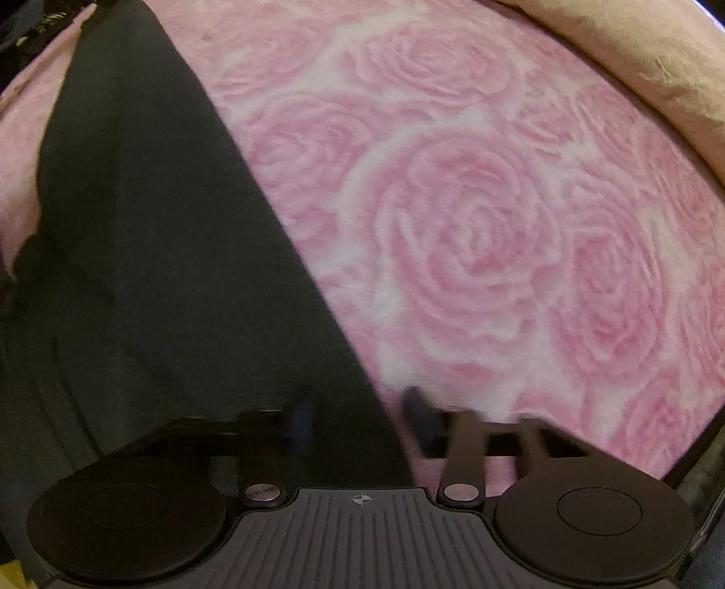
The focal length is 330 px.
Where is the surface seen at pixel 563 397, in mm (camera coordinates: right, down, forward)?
(110, 46, 154)

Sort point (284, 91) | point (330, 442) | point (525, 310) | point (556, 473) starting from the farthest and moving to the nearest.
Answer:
1. point (284, 91)
2. point (525, 310)
3. point (330, 442)
4. point (556, 473)

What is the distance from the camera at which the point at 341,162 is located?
185mm

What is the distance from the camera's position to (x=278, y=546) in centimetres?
4.4

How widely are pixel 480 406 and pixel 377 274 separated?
3.29 inches

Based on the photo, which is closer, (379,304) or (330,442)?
(330,442)

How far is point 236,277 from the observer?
151 mm

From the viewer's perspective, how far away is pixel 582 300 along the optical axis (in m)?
0.17

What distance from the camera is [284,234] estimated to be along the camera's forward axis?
0.17 m

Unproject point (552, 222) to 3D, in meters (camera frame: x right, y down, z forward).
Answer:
(0.116, -0.053, 0.175)

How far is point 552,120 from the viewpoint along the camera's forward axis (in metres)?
0.19

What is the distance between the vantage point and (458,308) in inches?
6.51

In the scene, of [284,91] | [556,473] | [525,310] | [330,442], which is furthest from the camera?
[284,91]

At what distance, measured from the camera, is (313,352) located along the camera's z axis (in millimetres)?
145

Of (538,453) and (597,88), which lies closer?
(538,453)

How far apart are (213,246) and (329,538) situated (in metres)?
0.14

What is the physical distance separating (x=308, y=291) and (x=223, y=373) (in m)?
0.06

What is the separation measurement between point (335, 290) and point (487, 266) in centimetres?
8.1

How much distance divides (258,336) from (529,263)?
0.477ft

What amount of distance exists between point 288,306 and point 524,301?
0.394 feet

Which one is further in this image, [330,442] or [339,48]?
[339,48]

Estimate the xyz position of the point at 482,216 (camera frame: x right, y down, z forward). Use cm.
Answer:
(6.9, -5.3, 17.6)

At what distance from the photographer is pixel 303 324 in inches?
5.89
